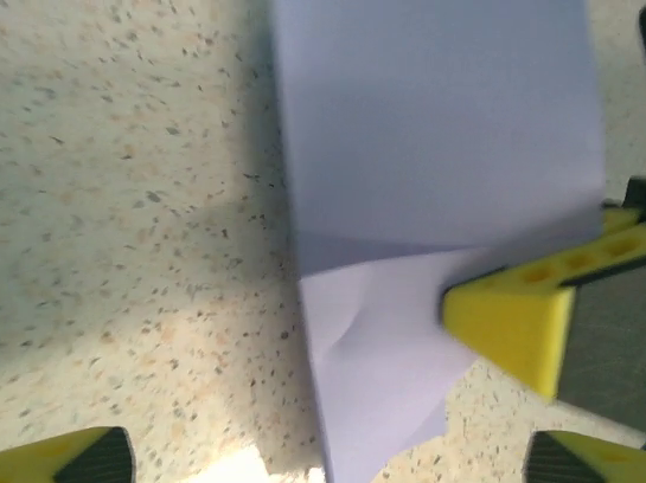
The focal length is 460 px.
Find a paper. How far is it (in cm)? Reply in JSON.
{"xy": [441, 121], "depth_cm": 14.6}
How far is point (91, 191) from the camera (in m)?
0.15
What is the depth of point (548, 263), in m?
0.14
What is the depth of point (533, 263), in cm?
14.3
